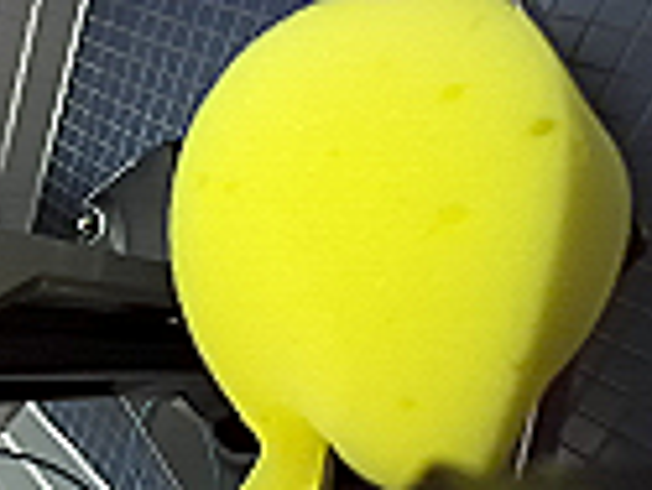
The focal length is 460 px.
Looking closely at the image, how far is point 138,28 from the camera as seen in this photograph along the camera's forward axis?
0.99 metres

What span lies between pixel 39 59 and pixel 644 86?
1212mm

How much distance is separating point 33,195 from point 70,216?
17.5 cm

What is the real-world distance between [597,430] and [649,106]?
0.43 m

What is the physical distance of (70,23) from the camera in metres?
1.07

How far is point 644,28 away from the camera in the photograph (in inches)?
23.43

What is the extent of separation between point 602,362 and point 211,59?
2.763 feet

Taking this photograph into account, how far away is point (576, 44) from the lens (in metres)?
0.63

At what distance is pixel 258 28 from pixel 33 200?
0.82m

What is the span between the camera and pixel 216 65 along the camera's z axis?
2.924ft

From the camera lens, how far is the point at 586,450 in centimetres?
63.7

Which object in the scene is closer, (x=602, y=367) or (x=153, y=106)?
(x=602, y=367)

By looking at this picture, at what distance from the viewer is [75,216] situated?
1113 mm

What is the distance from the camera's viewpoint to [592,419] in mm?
635

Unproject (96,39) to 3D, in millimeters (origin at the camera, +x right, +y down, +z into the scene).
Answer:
(-548, -493, 1053)

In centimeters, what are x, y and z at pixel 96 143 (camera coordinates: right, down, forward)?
(-55.7, -24.7, 107.0)

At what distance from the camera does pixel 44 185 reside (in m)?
1.17

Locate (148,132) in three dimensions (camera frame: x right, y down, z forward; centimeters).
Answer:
(-39.4, -24.9, 98.7)

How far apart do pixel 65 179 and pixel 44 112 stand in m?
0.18
